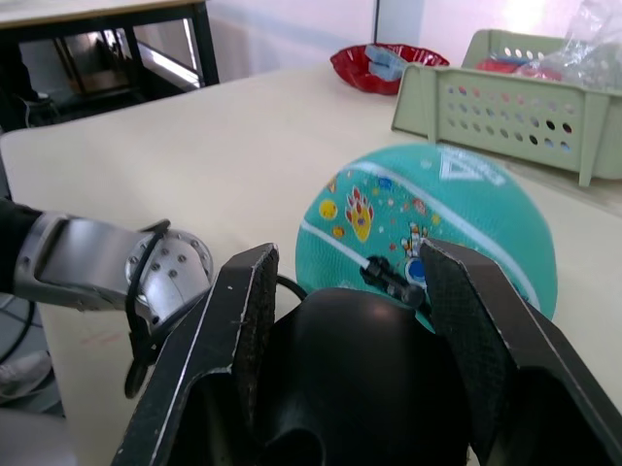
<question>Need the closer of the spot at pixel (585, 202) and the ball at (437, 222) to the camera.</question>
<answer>ball at (437, 222)</answer>
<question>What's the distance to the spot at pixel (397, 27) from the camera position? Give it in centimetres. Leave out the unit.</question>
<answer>91.9</answer>
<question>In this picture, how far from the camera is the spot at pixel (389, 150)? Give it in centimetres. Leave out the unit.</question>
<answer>25.9</answer>
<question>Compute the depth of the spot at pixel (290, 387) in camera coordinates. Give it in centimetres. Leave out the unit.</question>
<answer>6.8</answer>
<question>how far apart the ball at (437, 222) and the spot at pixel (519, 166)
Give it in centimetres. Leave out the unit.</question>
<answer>36.0</answer>
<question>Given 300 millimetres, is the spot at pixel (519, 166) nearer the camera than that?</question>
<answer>no</answer>
